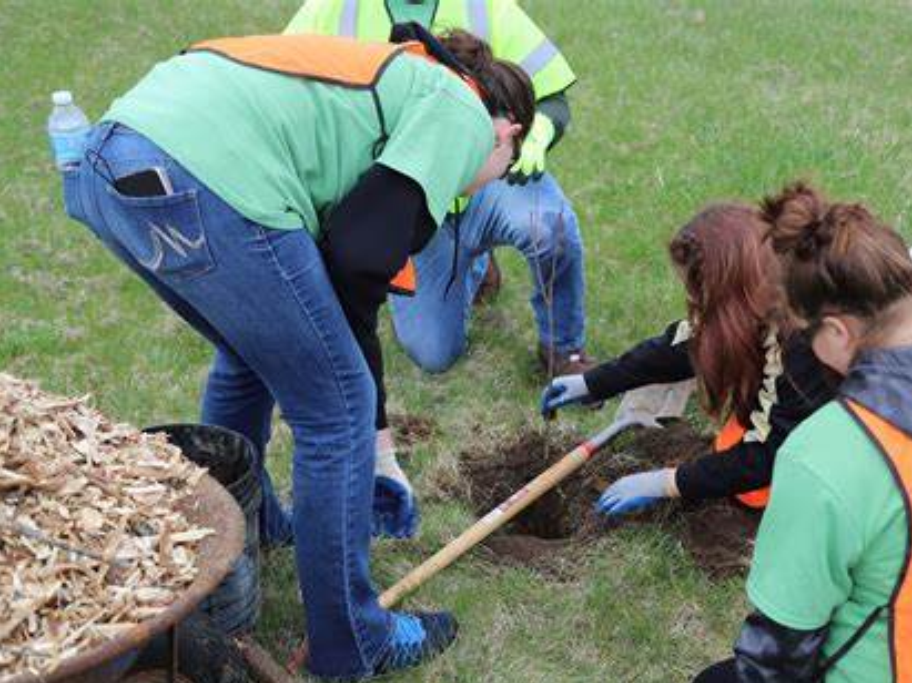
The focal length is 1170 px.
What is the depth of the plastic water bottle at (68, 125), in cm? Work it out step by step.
Endpoints: (56, 90), (75, 166)
Actual span ≈ 18.7 cm
Span in pixels = √((75 - 56)² + (166 - 90)²) = 78 px
Depth = focal length · actual span / span in pixels = 1170 · 18.7 / 78 = 280.5 cm
